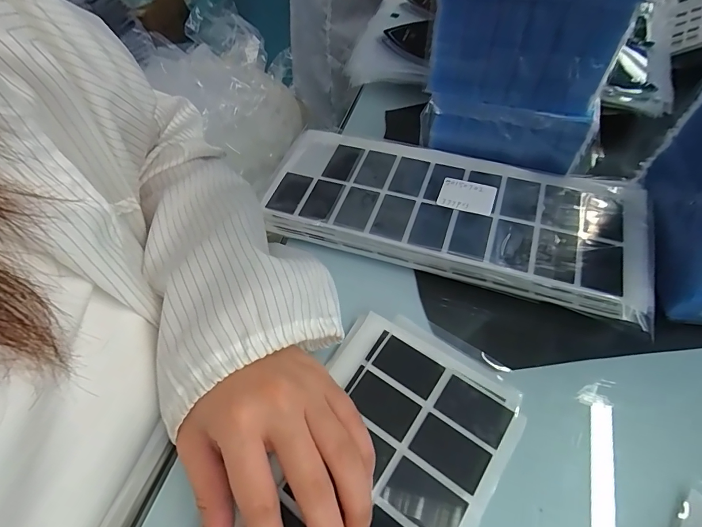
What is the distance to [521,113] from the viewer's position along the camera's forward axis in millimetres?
285

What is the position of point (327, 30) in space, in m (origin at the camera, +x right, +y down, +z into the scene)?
(-0.052, -0.519, 0.877)

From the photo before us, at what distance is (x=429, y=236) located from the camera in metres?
0.28

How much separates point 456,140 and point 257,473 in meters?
0.28

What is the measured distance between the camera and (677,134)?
0.895 ft

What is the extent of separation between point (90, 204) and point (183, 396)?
10.7 cm

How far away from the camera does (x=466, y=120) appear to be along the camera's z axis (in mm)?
305

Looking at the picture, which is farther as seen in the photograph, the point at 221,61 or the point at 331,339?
the point at 221,61

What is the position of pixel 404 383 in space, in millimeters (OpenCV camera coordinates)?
(33, 74, 244)

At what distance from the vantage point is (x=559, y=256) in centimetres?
26.3

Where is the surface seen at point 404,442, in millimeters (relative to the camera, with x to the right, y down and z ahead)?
(31, 103, 226)

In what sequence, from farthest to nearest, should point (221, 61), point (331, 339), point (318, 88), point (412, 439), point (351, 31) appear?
point (318, 88) → point (351, 31) → point (221, 61) → point (331, 339) → point (412, 439)

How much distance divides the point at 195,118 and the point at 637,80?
39.0 cm

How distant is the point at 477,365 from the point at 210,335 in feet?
0.54

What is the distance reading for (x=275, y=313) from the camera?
0.713 ft

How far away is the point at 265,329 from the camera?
214mm

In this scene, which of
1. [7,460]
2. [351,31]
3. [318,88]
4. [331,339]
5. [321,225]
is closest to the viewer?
[7,460]

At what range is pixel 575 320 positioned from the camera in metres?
0.27

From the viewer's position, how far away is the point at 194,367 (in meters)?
0.20

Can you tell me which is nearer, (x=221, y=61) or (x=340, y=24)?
(x=221, y=61)

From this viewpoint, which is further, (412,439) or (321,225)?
(321,225)

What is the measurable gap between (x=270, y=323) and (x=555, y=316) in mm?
200

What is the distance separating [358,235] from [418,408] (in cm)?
12.7
